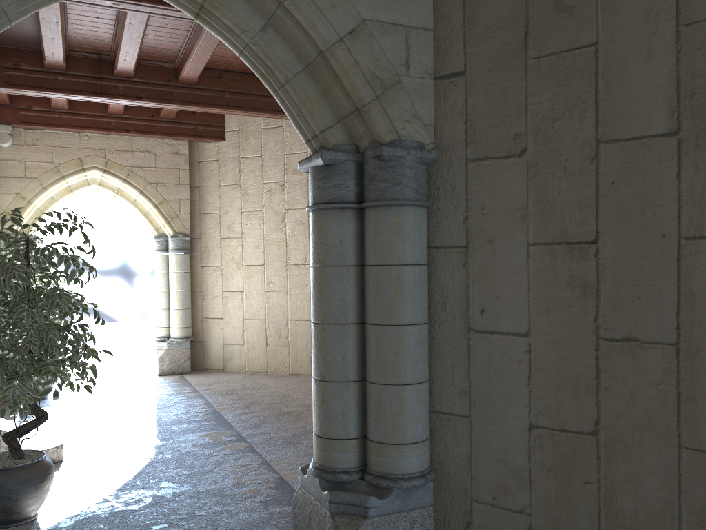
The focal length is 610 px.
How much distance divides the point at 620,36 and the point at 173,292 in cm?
649

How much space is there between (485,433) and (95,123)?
252 inches

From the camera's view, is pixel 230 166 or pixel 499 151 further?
pixel 230 166

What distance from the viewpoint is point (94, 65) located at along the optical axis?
5.73 metres

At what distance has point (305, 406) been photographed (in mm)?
5752

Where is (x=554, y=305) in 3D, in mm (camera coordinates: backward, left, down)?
(-2222, -734, 43)

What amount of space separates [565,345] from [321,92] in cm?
133

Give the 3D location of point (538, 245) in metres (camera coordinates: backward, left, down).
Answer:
(-2.25, -0.68, -0.18)

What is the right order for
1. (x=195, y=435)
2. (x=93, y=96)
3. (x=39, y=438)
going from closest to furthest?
(x=39, y=438)
(x=195, y=435)
(x=93, y=96)

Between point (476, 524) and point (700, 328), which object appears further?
point (476, 524)

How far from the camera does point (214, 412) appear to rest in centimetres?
557

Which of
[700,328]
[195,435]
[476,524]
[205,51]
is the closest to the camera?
[700,328]

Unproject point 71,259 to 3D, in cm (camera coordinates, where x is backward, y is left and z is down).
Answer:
(-328, 151, -18)

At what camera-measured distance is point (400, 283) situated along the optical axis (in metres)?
2.35

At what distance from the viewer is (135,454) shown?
4.30 metres

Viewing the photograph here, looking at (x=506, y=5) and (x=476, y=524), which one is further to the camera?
(x=476, y=524)

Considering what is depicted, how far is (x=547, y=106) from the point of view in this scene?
2210 millimetres

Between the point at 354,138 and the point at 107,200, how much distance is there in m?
7.60

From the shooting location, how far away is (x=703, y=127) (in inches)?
75.4

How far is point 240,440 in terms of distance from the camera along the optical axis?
15.1 feet

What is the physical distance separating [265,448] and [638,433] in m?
2.91

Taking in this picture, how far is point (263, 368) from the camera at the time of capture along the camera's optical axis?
766 centimetres

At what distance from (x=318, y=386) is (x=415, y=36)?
1433 millimetres
